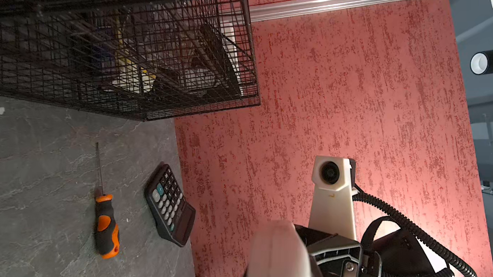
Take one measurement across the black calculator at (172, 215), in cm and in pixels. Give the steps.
Real span ~ 15.5 cm
Opposite edges: (150, 177), (187, 239)
Apparent span = sqrt((187 - 150)**2 + (239 - 177)**2) = 72 px
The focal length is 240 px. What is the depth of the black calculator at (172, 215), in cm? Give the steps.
Depth = focal length * real span / apparent span = 240 * 15.5 / 72 = 51.7 cm
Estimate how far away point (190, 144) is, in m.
0.748
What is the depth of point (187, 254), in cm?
63.8
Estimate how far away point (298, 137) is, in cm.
76.9
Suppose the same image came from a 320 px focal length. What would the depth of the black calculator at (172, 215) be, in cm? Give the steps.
Depth = focal length * real span / apparent span = 320 * 15.5 / 72 = 68.9 cm
